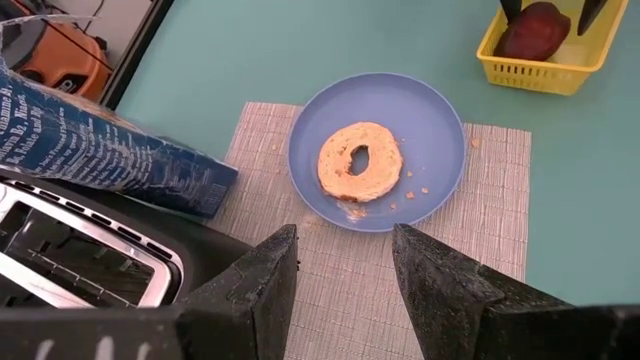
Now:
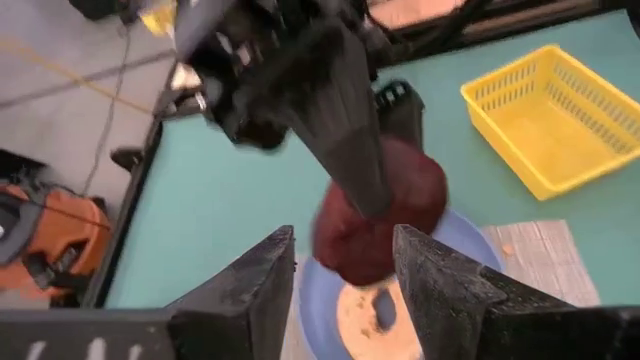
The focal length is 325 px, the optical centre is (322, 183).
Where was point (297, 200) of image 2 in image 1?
[309, 61]
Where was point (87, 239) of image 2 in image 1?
[86, 75]
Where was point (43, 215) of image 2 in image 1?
[45, 34]
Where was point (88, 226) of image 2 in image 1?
[90, 60]
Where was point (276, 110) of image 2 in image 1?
moved
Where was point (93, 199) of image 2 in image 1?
[95, 38]
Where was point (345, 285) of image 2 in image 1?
[333, 134]
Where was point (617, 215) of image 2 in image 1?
[573, 138]
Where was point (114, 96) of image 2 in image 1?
out of view
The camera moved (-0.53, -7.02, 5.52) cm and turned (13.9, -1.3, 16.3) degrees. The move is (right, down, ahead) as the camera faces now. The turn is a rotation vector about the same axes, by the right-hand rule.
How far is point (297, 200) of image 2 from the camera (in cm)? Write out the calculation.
In image 1: (309, 61)
Lens distortion: small
With the camera's turn undone = (309, 61) rotated by (-13.9, 1.3, -16.3) degrees = (296, 151)
Disparity in y = 151 - 200 = -49 px
Pixels from centre = 151 - 183 = -32 px
Depth = (focal length · move down - pixels from centre · move ahead) / disparity = (325 · (-7.02) - (-32) · 5.52) / (-49) = (-2281.5 - (-176.64)) / (-49) = -2104.86 / (-49) = 43.0 cm
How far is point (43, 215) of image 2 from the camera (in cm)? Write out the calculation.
In image 1: (45, 34)
Lens distortion: small
With the camera's turn undone = (45, 34) rotated by (-13.9, 1.3, -16.3) degrees = (52, 197)
Disparity in y = 197 - 215 = -18 px
Pixels from centre = 197 - 183 = 14 px
Depth = (focal length · move down - pixels from centre · move ahead) / disparity = (325 · (-7.02) - 14 · 5.52) / (-18) = (-2281.5 - 77.28) / (-18) = -2358.78 / (-18) = 131.0 cm
